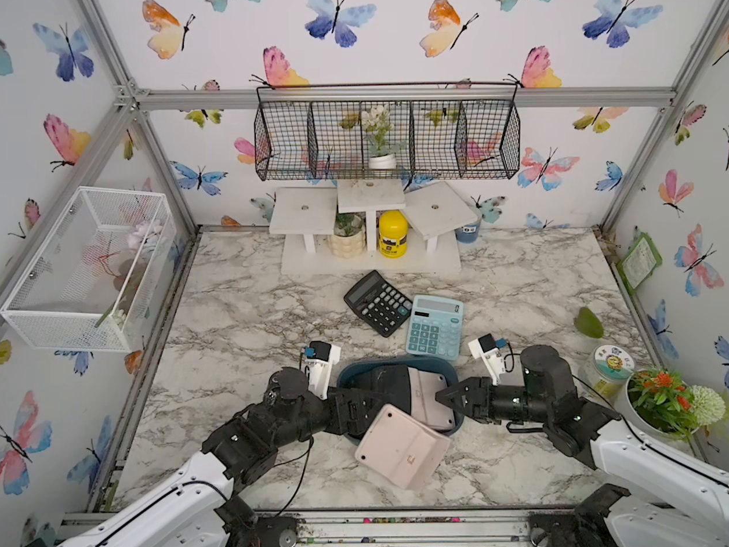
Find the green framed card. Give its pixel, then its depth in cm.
(636, 271), 113.1 cm
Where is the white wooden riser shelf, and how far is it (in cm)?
(305, 243), 114.0 cm
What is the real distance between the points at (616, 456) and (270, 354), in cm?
69.6
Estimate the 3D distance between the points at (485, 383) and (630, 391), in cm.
31.1
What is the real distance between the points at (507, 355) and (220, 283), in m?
0.727
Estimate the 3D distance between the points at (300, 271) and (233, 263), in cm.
18.7
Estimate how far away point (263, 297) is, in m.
1.089
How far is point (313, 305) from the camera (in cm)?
107.0
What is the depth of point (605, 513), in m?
0.636
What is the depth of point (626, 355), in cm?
88.7
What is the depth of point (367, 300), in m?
1.045
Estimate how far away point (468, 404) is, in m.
0.718
